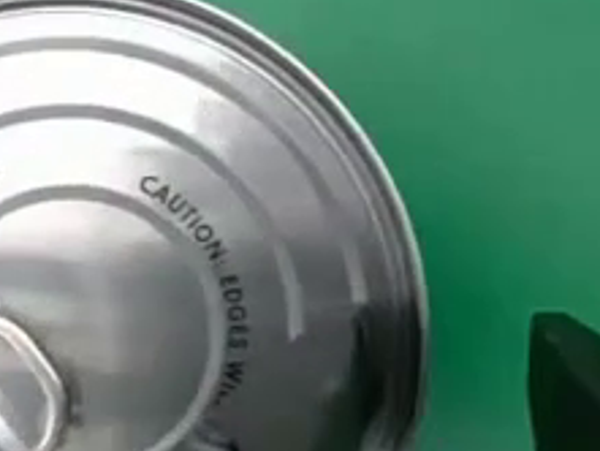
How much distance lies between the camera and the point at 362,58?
11.9 centimetres

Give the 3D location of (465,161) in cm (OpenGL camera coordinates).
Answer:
(2.3, 0.9, -12.0)

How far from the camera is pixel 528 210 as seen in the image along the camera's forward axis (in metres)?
0.121

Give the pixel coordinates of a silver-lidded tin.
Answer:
[55, 267]

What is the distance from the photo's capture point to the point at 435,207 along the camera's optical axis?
0.121m

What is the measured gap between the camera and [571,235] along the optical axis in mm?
121

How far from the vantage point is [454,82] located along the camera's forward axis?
0.120 metres

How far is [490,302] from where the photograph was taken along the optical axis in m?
0.122

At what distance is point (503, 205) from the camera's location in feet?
0.396

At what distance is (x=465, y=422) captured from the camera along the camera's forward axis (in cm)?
12.4

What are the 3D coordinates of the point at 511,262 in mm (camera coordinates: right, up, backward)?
(29, -5, -122)
